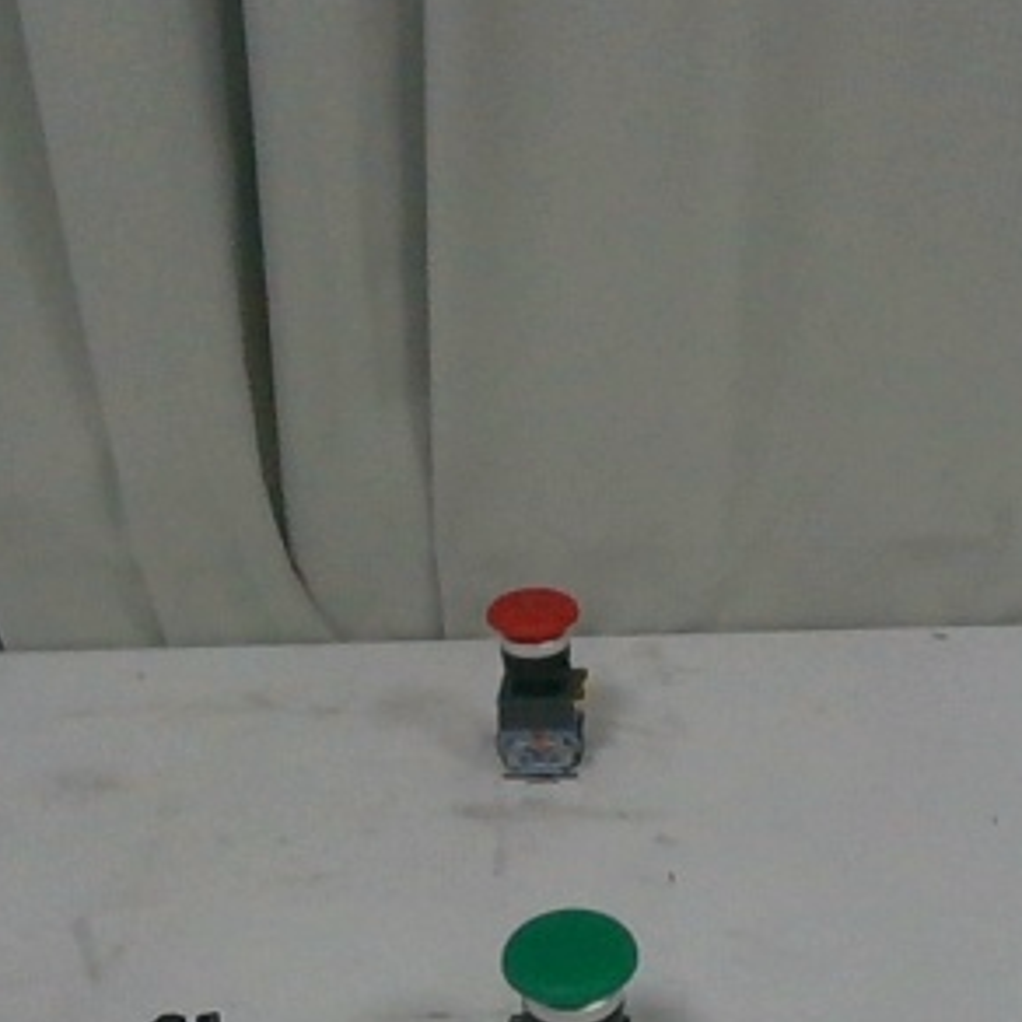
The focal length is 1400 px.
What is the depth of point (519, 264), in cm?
57.6
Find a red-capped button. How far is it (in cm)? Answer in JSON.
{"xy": [530, 614], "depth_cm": 56.8}
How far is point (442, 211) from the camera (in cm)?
56.1
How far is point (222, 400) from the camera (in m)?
0.611
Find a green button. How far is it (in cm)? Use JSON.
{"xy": [572, 957], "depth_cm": 38.4}
